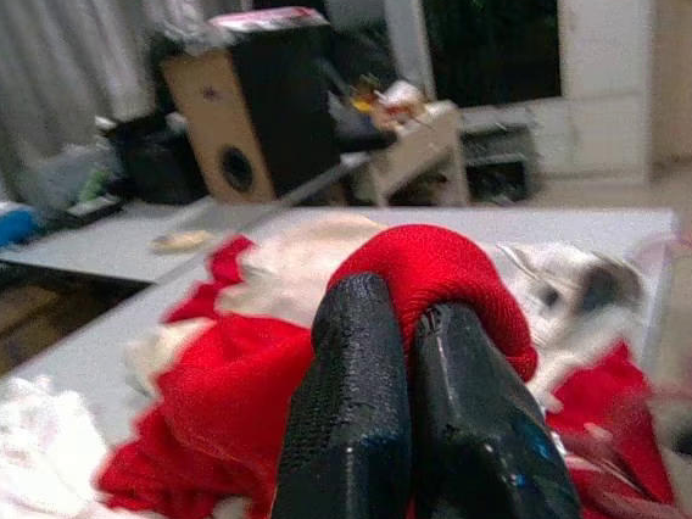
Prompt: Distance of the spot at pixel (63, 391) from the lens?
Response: About 535 millimetres.

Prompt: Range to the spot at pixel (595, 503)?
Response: About 280 millimetres.

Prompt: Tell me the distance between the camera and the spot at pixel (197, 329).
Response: About 462 millimetres.

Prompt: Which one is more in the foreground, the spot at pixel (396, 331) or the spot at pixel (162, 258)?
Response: The spot at pixel (396, 331).

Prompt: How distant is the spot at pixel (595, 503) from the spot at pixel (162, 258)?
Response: About 757 millimetres.

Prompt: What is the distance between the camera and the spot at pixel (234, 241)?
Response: About 734 millimetres.

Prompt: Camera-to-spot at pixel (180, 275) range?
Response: About 787 millimetres.

